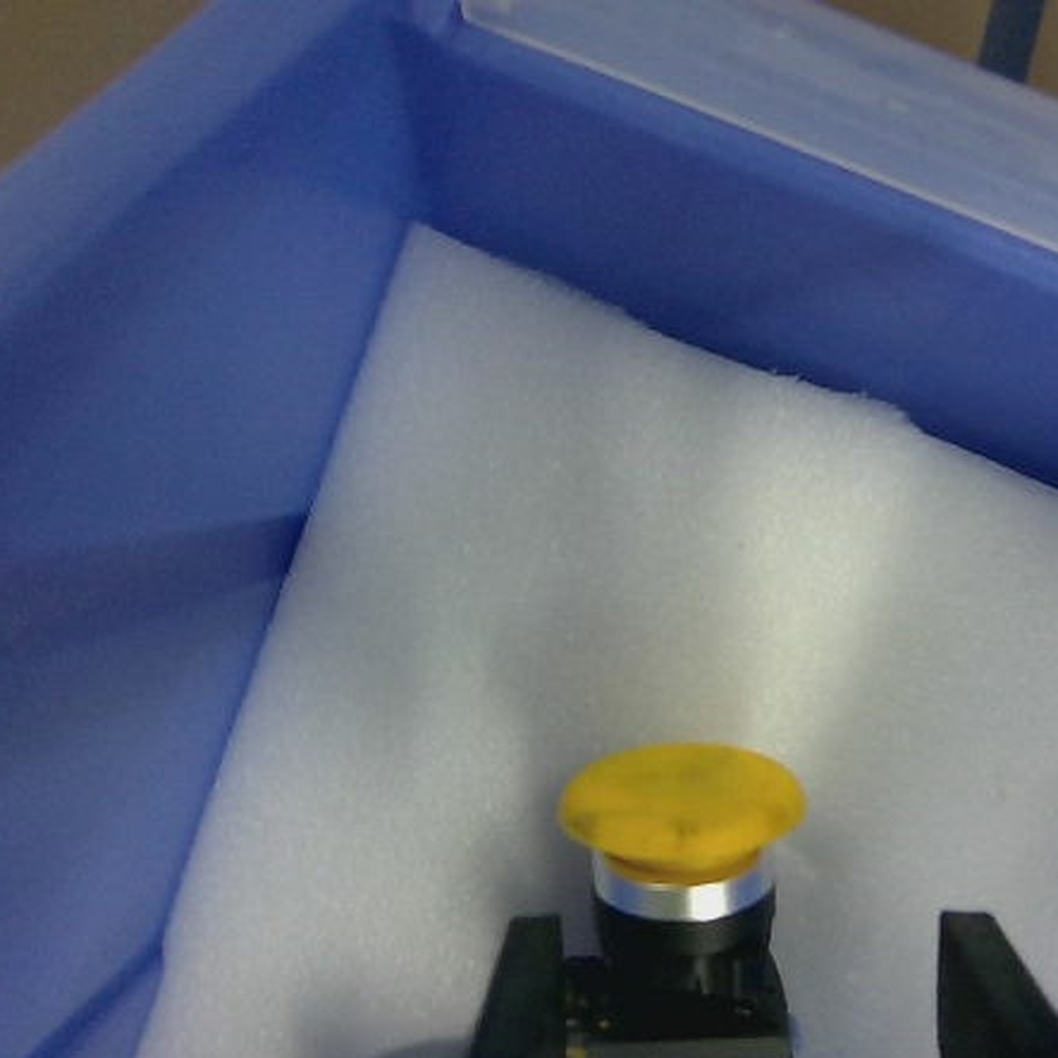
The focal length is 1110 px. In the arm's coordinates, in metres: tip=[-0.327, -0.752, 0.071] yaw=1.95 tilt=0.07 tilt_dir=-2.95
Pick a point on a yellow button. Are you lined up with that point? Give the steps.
Yellow button: pixel (679, 817)
Where the gripper would land: (742, 945)
Offset right in the picture ~ -0.009 m
Offset up in the picture ~ 0.020 m
Picture right, in the arm's axes = (cos(yaw), sin(yaw)) = (cos(1.95), sin(1.95)) = (-0.370, 0.929)
Picture up, in the arm's axes = (-sin(yaw), cos(yaw)) = (-0.929, -0.370)
Move = offset right * picture right + offset up * picture up = -0.009 * (-0.370, 0.929) + 0.020 * (-0.929, -0.370) = (-0.015, -0.016) m
Target = tip + move = (-0.327, -0.752) + (-0.015, -0.016) = (-0.342, -0.768) m
Distance to move = sqrt((-0.015)**2 + (-0.016)**2) = 0.022 m
Lined up (within 0.02 m)? 0.022 >= 0.02, so no
